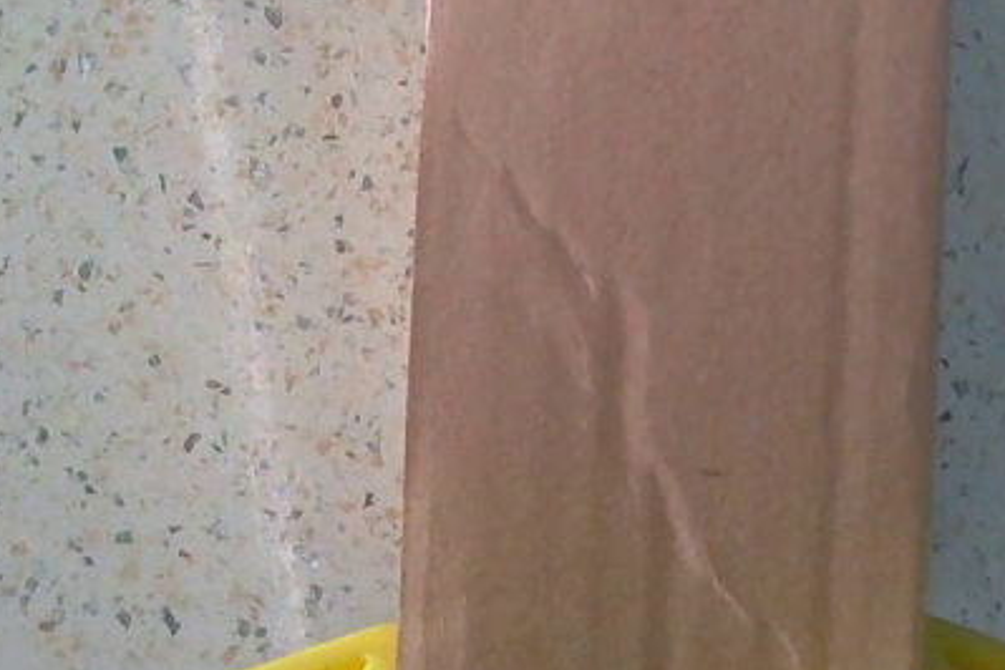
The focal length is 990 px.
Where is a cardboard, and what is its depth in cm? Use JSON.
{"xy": [681, 243], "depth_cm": 7.4}
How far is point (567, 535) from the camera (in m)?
0.074
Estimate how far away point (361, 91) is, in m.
0.184
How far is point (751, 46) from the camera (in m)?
0.074
